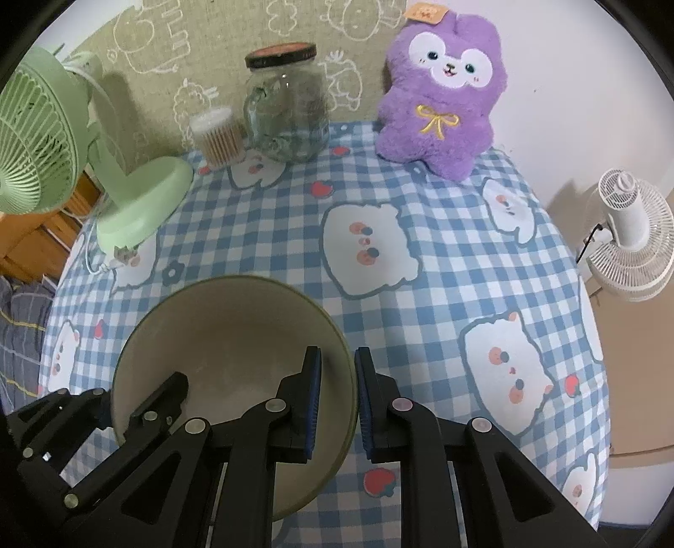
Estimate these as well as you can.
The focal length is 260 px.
Which has the larger depth value, point x=476, y=117 or point x=522, y=383?
point x=476, y=117
Along the viewing direction, how far away is point x=524, y=349, in cm?
17.3 cm
What's the distance from my viewpoint to point x=353, y=484, in cm?
13.9 cm
depth check: point x=134, y=283 beyond point x=301, y=444?
yes
Straight-line distance, point x=353, y=484 to point x=476, y=117, in cm?
34.3 cm
How far does point x=286, y=137 lie from the point of view of this shot, in cm?
24.2 cm
